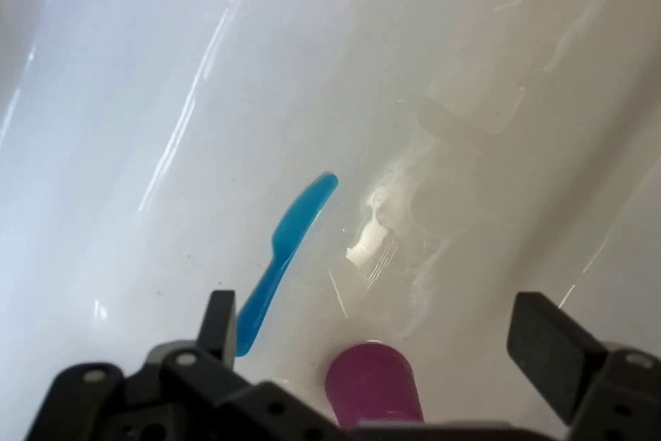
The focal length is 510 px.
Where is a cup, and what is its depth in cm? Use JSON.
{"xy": [371, 385], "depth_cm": 38.3}
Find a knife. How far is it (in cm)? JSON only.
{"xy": [284, 252], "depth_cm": 40.8}
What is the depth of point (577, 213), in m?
0.405
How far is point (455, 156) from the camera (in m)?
0.394
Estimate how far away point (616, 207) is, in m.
0.403
